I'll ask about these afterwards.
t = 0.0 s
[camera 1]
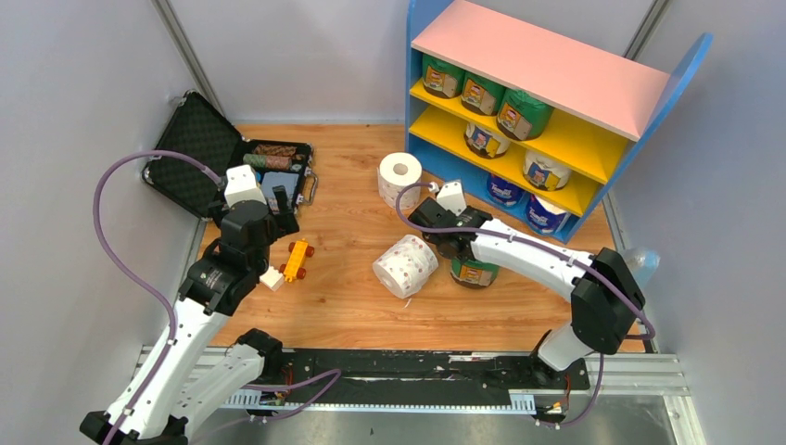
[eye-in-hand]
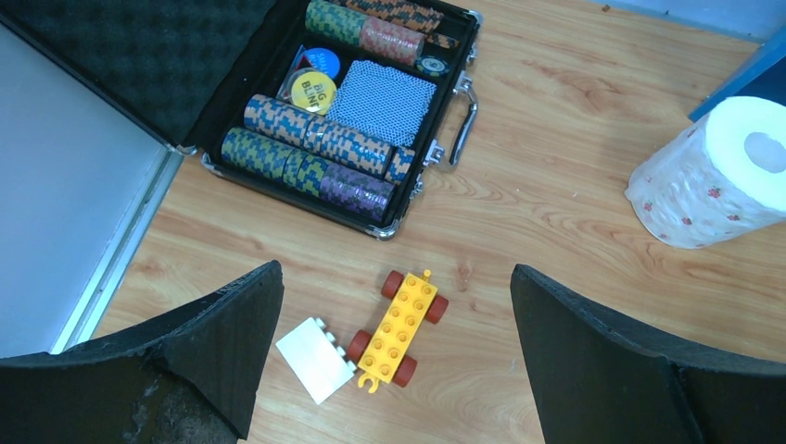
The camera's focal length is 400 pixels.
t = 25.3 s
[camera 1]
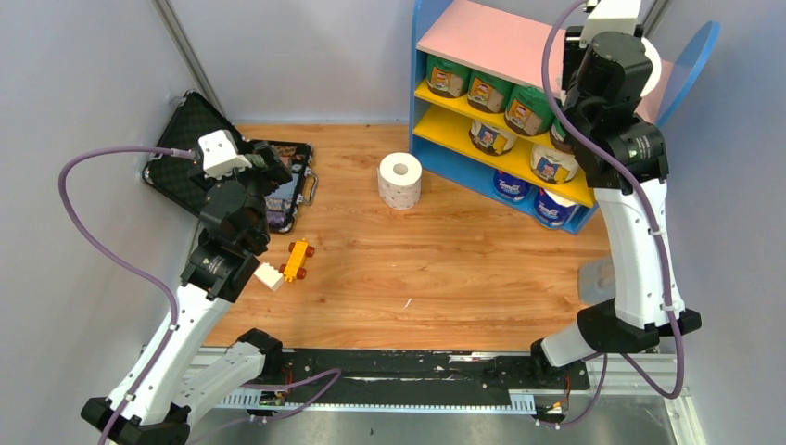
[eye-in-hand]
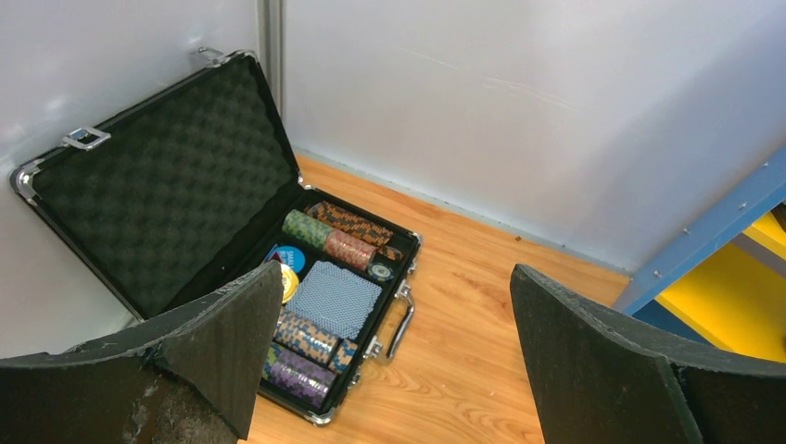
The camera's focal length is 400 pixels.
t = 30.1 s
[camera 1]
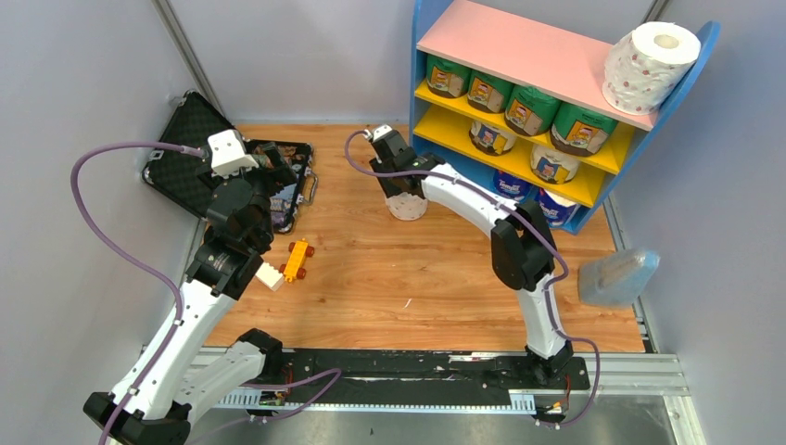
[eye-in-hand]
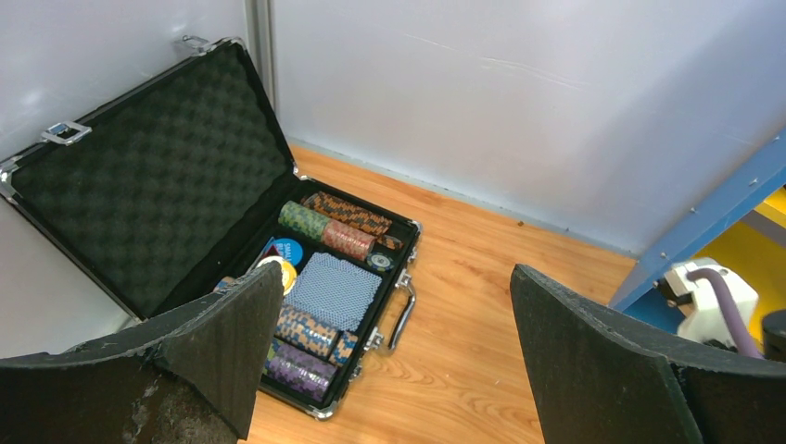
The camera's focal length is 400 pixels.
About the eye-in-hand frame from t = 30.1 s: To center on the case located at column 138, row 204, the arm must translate left.
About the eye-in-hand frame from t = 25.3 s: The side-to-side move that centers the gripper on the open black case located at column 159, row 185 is 259mm to the left.
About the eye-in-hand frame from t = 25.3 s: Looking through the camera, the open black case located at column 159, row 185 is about 427mm away.
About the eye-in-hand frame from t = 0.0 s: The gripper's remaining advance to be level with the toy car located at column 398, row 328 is 74mm.
